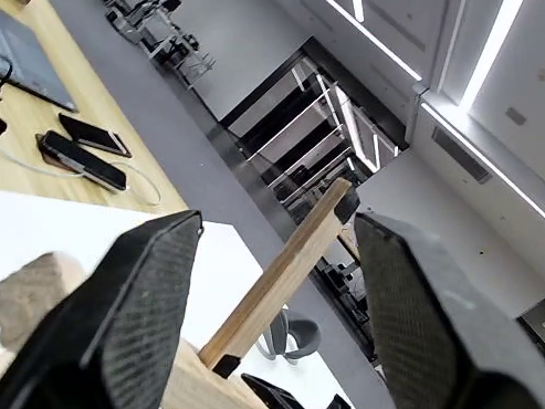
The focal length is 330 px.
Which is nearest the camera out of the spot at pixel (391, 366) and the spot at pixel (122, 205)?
the spot at pixel (391, 366)
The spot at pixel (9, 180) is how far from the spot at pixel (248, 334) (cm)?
approx. 45.5 centimeters
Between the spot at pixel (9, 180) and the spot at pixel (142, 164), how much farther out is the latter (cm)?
approx. 40.3 centimeters
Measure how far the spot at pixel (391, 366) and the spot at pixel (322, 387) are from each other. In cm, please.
approx. 80.9 centimeters
